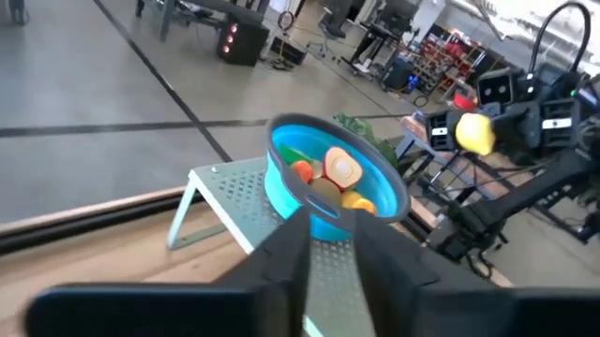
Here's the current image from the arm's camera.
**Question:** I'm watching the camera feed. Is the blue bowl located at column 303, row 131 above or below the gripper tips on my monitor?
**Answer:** above

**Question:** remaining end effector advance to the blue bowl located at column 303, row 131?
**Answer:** 32.6 cm

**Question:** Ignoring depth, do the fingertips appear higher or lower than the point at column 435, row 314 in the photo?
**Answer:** higher

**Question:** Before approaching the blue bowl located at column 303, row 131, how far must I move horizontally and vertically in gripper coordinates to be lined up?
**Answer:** left: 0.9 cm; down: 3.8 cm

